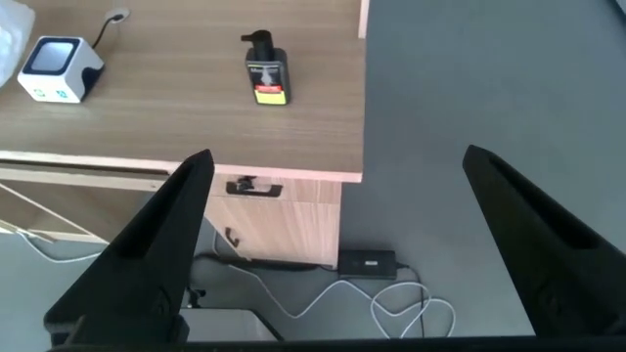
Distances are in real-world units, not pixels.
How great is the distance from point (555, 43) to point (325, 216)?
5.911 feet

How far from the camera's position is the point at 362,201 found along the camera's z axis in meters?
1.264

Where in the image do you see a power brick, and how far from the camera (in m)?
(368, 263), 1.115 m

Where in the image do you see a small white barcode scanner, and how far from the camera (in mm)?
[60, 67], 579 mm

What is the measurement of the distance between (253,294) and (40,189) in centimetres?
70.0

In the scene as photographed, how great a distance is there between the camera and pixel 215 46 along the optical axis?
0.682 meters

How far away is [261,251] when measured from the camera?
1.008 metres

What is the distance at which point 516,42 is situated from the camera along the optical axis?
1.722m

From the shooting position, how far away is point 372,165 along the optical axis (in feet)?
4.427

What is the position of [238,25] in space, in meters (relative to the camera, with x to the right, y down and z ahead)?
(-0.166, -0.333, 0.714)

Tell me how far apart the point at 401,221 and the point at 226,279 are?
0.676 meters

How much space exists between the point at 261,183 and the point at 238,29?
367 millimetres

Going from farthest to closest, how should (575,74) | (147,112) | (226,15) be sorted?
(575,74) → (226,15) → (147,112)

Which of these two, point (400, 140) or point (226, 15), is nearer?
point (226, 15)

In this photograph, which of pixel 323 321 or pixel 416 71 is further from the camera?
pixel 416 71

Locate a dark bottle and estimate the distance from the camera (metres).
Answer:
(265, 72), 0.516 metres

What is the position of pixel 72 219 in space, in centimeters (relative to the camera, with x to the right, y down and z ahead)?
(-74.3, 13.9, 98.6)

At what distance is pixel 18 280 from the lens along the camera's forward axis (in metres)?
1.152

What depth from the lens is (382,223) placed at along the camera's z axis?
121.9 cm

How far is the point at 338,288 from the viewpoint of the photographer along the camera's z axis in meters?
1.110
